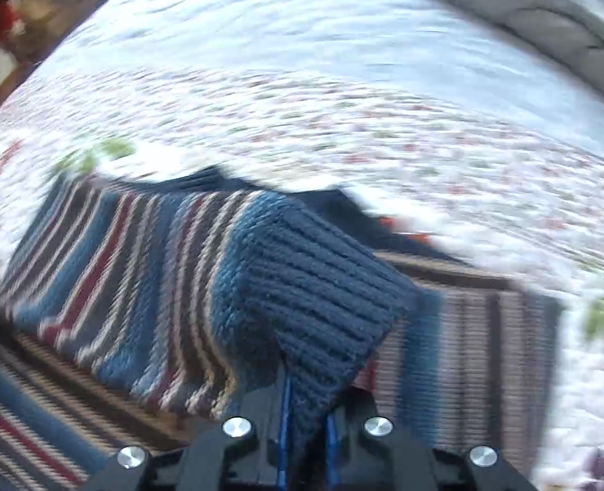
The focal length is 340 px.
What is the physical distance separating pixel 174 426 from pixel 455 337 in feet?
0.670

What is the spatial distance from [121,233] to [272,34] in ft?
1.352

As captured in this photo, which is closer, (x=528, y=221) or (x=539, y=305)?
(x=539, y=305)

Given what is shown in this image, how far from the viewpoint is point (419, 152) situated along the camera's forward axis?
0.314 meters

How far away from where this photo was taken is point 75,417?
20.8 centimetres

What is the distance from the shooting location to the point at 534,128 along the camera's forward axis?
31.9 cm

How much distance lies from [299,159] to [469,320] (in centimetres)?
20.9

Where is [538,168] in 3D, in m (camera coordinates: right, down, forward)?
(0.247, -0.087, 0.291)

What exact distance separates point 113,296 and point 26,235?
20.9 cm

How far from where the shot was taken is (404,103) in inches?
13.83

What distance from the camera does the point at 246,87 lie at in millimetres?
395

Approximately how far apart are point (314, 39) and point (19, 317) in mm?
512

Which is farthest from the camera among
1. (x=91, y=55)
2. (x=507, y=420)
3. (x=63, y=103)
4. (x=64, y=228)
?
(x=91, y=55)

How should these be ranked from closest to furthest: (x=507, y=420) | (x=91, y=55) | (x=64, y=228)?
1. (x=507, y=420)
2. (x=64, y=228)
3. (x=91, y=55)

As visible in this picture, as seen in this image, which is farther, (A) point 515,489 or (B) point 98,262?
(B) point 98,262

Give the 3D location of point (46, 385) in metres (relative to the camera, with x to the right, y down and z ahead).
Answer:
(-0.229, 0.117, 0.222)

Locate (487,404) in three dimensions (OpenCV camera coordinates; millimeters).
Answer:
(118, 98, 176)

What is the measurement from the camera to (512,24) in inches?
16.55

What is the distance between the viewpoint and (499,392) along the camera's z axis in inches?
6.97

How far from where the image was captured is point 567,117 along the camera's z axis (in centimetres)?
32.6

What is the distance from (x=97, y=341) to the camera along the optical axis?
19.9 cm

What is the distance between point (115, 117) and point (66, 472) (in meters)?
0.423

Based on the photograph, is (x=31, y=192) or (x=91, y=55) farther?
(x=91, y=55)
